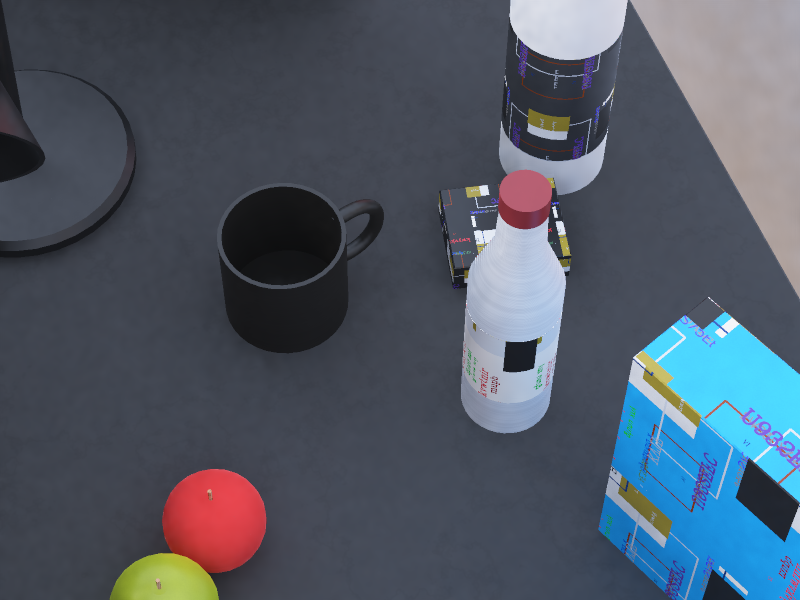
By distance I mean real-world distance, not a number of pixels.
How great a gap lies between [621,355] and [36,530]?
406mm

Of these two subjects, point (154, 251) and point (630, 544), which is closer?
point (630, 544)

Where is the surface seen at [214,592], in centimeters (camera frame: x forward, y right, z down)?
(117.9, -11.2, 17.7)

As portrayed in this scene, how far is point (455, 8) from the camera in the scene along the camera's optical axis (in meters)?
1.49

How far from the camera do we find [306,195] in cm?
130.3

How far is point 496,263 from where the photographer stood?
115.5 centimetres

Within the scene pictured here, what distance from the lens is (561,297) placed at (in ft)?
3.88

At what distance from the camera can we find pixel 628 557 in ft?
4.06

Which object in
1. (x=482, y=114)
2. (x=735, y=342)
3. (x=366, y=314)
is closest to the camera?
(x=735, y=342)

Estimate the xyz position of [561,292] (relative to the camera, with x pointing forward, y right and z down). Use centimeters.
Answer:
(118.0, 9.8, -0.5)

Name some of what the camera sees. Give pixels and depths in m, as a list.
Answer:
- bottle (513, 312): 1.169 m

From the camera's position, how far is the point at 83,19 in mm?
1482

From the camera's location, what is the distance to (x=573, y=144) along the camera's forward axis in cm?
134.7

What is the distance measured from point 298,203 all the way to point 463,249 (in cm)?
11.8

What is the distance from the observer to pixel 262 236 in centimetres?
134.2

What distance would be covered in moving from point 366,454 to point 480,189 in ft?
0.70

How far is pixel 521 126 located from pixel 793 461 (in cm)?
39.2

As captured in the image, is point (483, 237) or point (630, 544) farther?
point (483, 237)
